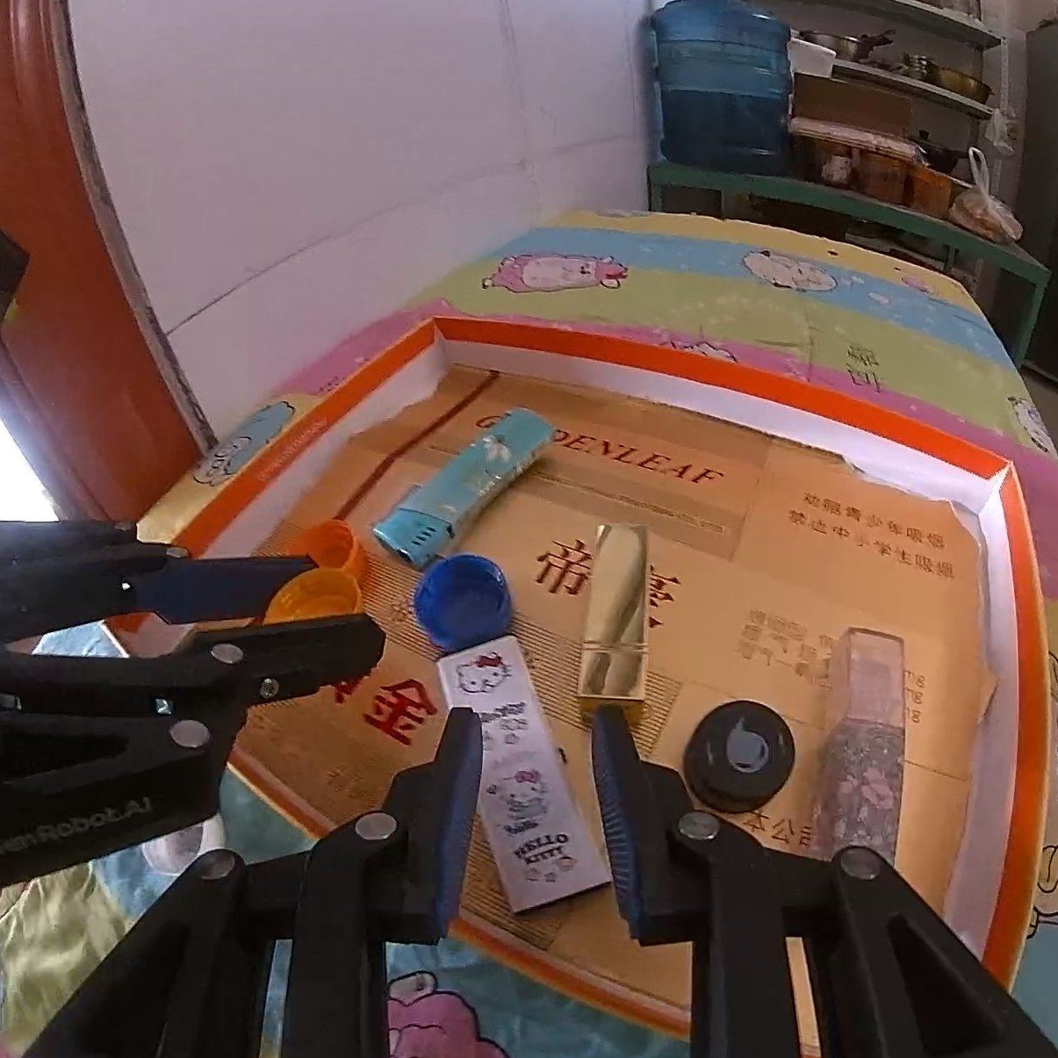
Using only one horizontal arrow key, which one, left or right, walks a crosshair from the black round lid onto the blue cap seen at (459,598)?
Left.
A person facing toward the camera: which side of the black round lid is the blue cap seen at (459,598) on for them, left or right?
Right.
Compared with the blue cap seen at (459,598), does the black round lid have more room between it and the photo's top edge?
Yes.
